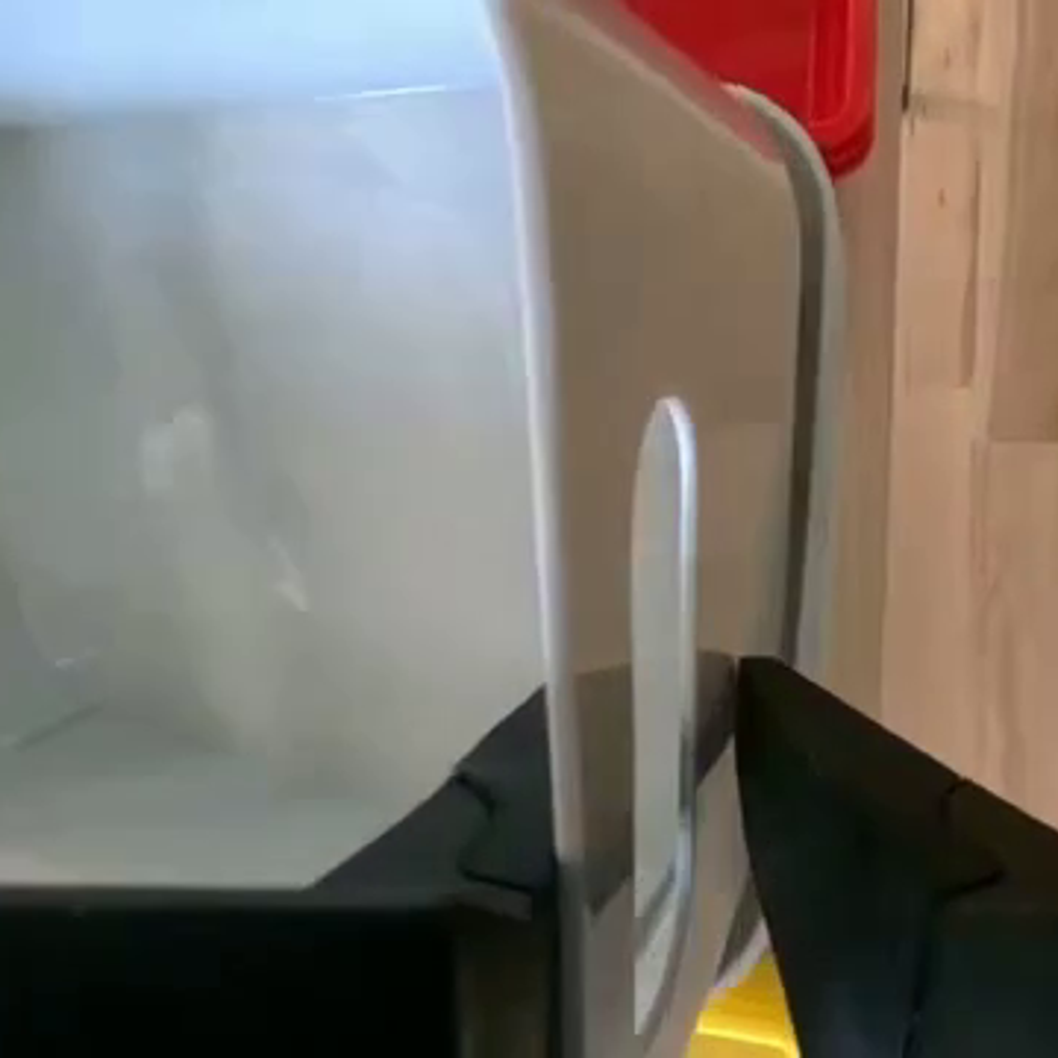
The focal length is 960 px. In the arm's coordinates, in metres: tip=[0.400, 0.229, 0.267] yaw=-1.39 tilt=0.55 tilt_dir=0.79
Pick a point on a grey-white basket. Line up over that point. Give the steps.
Grey-white basket: at (186, 442)
Where the gripper would land: (869, 649)
Offset right in the picture ≈ -0.123 m
Offset up in the picture ≈ 0.048 m
Picture right, in the arm's axes = (cos(yaw), sin(yaw)) = (cos(-1.39), sin(-1.39)) = (0.180, -0.984)
Picture up, in the arm's axes = (-sin(yaw), cos(yaw)) = (0.984, 0.180)
Move = offset right × picture right + offset up × picture up = -0.123 × (0.180, -0.984) + 0.048 × (0.984, 0.180) = (0.025, 0.130) m
New position = tip + move = (0.400, 0.229) + (0.025, 0.130) = (0.425, 0.359) m
Length of the move = √(0.025² + 0.130²) = 0.132 m
Lined up before the move (within 0.02 m)? 0.132 ≥ 0.02, so no
